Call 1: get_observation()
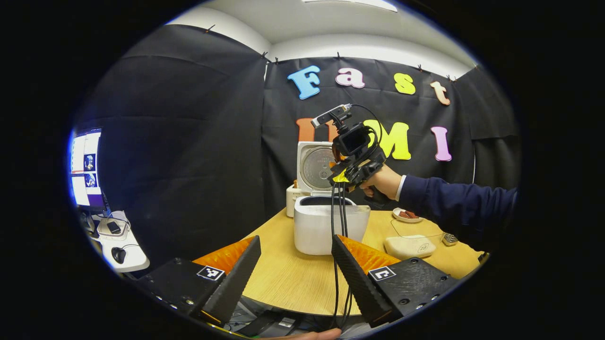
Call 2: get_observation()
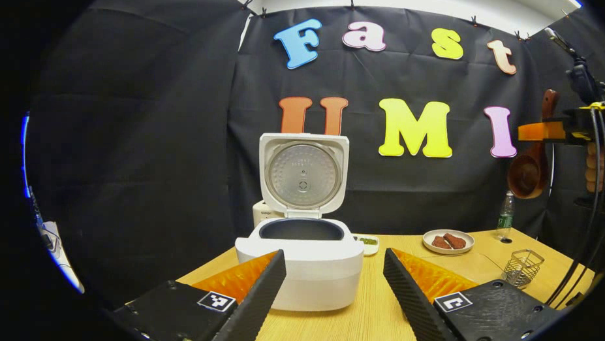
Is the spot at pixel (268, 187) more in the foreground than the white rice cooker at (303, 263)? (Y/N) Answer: N
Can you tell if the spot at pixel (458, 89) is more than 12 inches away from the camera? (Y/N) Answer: Y
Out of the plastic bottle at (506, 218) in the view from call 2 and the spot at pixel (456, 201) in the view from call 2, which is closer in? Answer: the plastic bottle at (506, 218) in the view from call 2
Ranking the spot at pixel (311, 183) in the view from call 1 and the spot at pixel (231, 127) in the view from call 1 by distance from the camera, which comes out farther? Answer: the spot at pixel (231, 127) in the view from call 1
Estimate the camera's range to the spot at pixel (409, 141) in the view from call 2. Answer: 31.9 inches
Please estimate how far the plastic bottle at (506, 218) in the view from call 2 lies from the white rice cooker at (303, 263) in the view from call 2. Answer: 29.3 inches
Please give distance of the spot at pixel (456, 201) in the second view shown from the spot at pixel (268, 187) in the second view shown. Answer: 31.6 inches
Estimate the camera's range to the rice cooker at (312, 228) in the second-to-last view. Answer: 14.4 inches
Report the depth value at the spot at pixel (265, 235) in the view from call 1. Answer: 20.2 inches
